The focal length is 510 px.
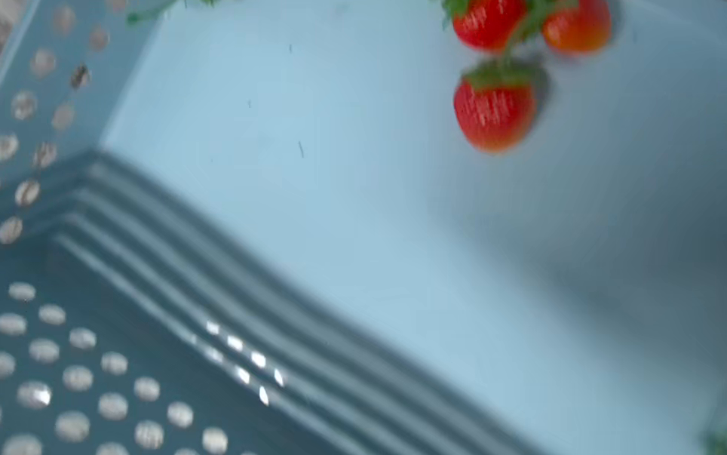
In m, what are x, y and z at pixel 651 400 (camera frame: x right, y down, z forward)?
(0.097, 0.054, 0.162)

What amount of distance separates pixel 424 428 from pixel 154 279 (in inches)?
4.61

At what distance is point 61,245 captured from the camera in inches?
8.50

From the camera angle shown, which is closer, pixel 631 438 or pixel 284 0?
pixel 631 438

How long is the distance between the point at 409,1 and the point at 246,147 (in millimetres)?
80

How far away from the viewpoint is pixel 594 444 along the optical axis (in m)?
0.166

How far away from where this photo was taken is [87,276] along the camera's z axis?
8.29 inches

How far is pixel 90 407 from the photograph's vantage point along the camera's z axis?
0.520ft

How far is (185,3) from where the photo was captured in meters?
0.207

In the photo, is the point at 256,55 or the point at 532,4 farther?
the point at 256,55

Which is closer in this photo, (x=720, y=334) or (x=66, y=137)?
(x=720, y=334)

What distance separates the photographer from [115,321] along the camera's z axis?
19.7 centimetres

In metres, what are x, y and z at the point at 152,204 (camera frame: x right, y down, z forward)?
(-0.082, -0.009, 0.209)

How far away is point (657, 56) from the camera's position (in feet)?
0.541

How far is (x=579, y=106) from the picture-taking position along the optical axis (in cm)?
17.1

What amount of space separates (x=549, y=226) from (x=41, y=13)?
177mm

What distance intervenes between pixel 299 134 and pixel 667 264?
0.451 ft

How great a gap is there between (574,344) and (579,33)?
0.318 ft

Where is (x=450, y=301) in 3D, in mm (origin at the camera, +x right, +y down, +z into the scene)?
(32, 24, 179)

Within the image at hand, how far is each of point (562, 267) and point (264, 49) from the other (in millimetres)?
134

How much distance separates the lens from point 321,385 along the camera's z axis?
0.190 meters
